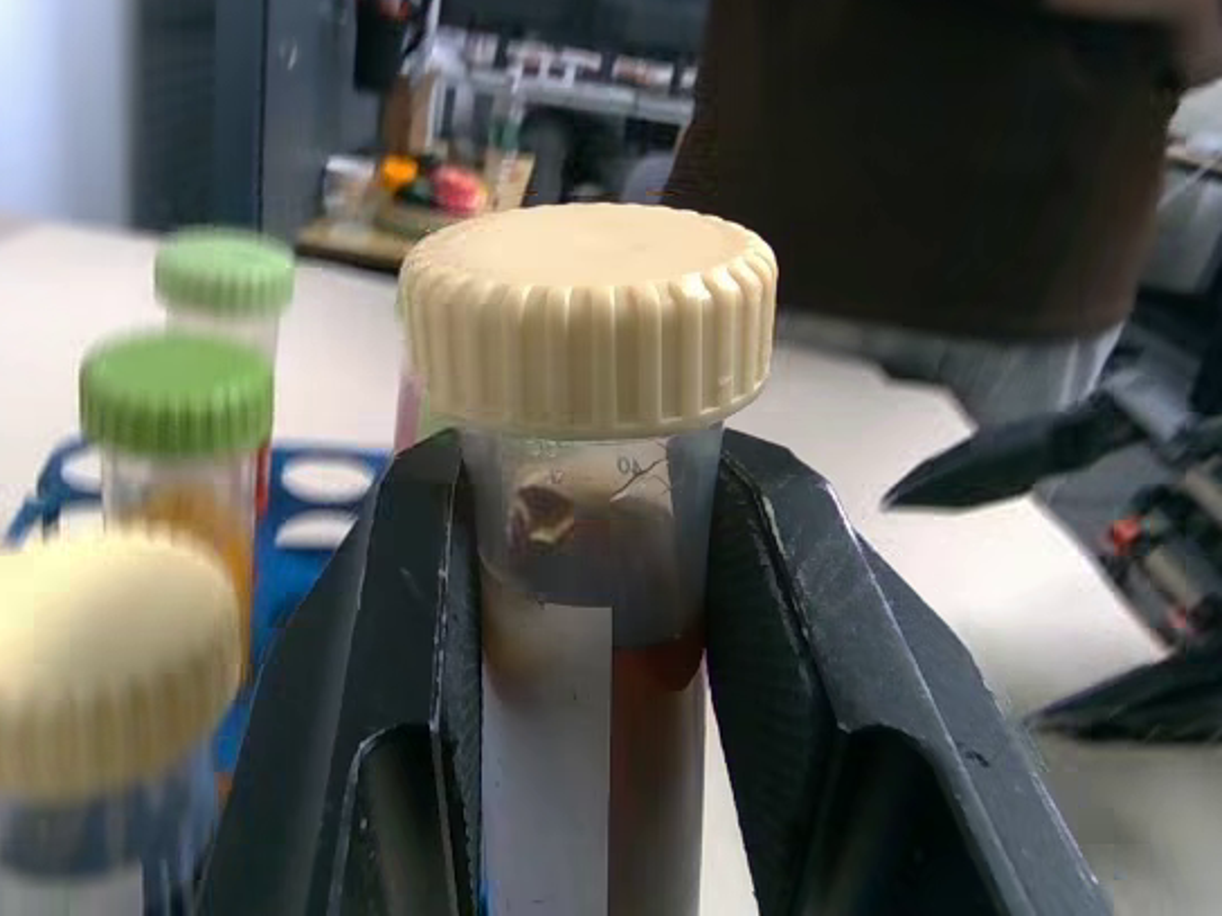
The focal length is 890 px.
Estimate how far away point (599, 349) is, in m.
0.064
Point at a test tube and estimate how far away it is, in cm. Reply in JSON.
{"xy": [79, 658], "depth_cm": 9.8}
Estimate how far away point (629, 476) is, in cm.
7.3
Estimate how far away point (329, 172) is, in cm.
124.9
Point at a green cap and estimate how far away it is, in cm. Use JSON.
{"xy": [165, 392], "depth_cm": 15.7}
